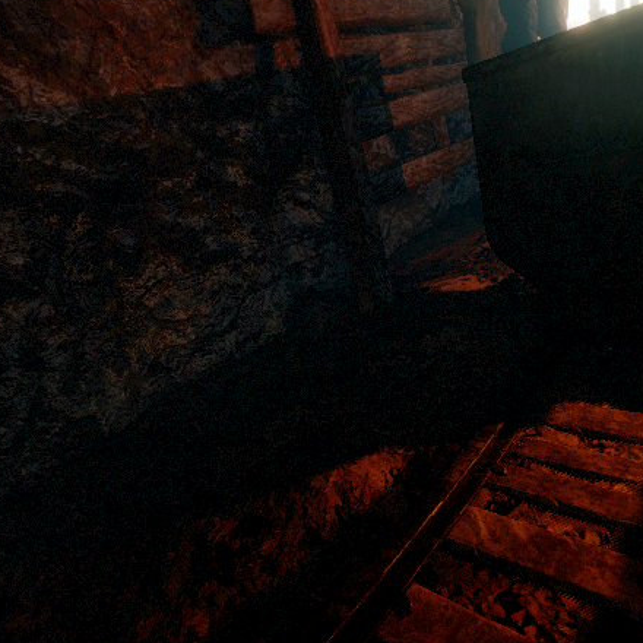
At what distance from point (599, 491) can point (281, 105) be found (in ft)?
11.6

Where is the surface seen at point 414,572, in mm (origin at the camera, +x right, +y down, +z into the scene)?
(287, 796, 1452)

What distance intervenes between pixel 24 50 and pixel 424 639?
3323 millimetres

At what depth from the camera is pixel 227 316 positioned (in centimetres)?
387

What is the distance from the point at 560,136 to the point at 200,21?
257 cm

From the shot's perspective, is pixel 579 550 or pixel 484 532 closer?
pixel 579 550

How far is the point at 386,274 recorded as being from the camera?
3.88 metres

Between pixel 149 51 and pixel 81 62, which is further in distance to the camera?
pixel 149 51

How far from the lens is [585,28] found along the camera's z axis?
1706mm

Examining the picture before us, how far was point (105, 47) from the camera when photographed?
2.80 m

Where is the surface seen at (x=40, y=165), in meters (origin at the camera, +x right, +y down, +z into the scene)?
(-1.68, -0.91, 2.71)

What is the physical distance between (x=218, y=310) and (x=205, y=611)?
2.54 meters

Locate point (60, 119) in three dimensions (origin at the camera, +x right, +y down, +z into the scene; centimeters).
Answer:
(-156, -119, 275)

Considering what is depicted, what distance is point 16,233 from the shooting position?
262cm

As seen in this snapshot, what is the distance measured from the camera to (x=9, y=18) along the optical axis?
2498 millimetres

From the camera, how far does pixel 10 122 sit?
2.57m

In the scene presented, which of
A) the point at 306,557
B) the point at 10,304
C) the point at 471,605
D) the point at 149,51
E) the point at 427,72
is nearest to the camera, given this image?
the point at 471,605

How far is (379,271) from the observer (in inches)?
151

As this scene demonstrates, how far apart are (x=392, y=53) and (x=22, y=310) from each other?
11.7 feet

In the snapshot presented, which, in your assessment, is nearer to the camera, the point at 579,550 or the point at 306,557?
the point at 579,550

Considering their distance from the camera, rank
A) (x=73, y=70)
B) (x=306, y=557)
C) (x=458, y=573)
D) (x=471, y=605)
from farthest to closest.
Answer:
(x=73, y=70), (x=306, y=557), (x=458, y=573), (x=471, y=605)

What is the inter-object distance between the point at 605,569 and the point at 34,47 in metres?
3.52

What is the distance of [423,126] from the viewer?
5.80m
